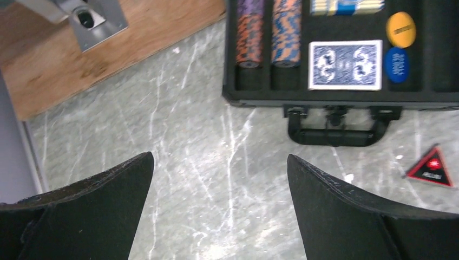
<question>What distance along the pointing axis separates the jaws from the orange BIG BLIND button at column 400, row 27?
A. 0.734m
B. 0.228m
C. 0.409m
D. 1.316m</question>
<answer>B. 0.228m</answer>
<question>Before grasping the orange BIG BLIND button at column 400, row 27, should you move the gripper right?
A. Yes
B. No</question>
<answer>A. Yes</answer>
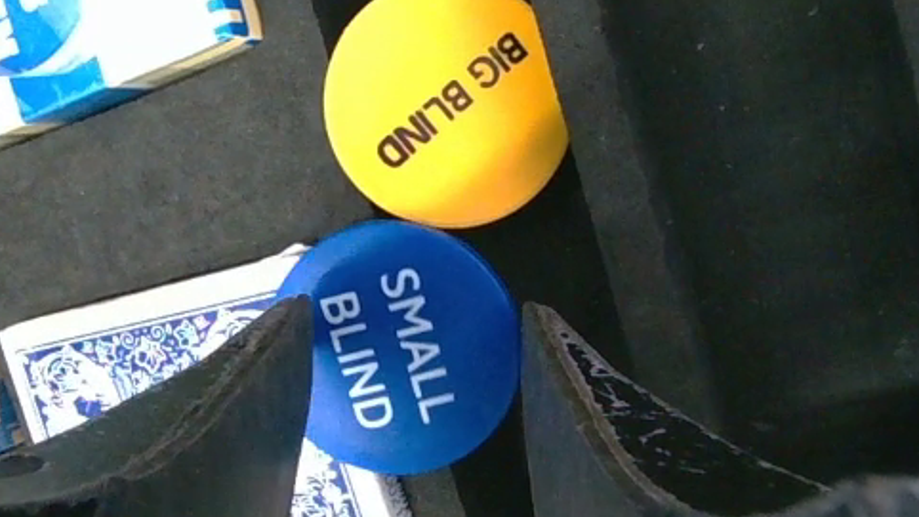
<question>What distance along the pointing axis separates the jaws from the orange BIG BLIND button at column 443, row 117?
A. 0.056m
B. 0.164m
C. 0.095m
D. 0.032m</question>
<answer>D. 0.032m</answer>
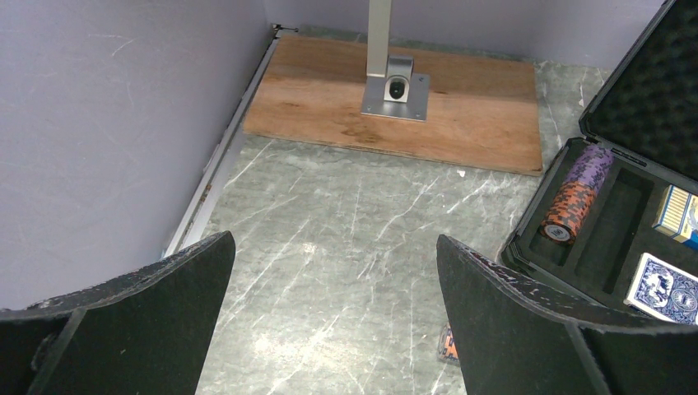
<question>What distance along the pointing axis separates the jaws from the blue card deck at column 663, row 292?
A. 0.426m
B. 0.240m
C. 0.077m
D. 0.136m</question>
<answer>C. 0.077m</answer>
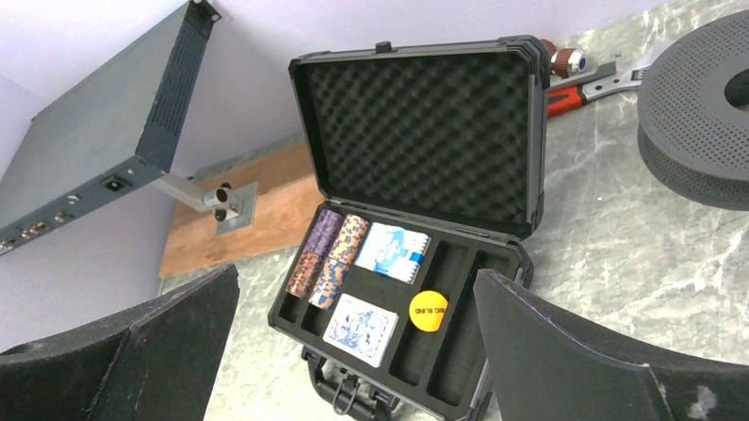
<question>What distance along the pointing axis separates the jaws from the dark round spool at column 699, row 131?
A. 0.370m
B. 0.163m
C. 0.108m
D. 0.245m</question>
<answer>D. 0.245m</answer>
